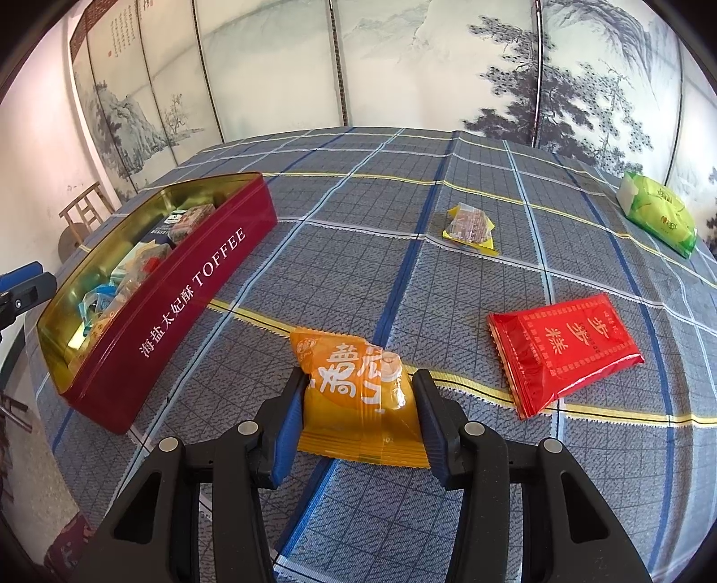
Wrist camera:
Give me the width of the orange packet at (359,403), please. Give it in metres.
Best guess: 0.041 m.
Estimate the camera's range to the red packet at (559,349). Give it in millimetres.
The red packet at (559,349) sits about 116 mm away.
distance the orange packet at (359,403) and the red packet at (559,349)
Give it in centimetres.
roughly 10.8 cm
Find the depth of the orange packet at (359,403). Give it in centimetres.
About 9.4 cm.
